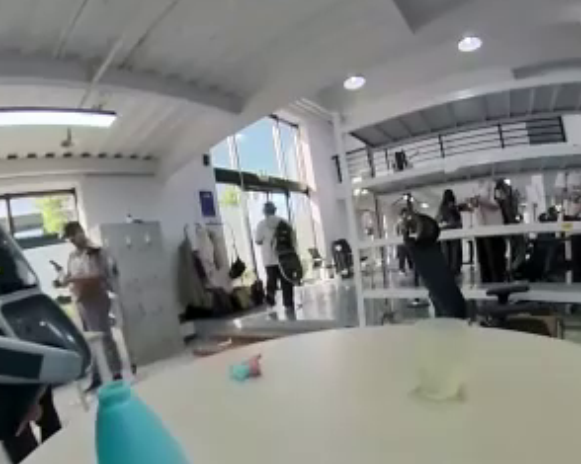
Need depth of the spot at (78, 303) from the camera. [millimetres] 2333 mm
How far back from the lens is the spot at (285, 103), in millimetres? 3229 mm
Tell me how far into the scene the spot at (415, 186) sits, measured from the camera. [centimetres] 237.3 cm
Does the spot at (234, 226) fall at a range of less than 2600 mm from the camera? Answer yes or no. no
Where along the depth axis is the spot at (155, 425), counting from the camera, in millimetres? 173 mm
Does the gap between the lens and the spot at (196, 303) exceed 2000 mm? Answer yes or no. yes
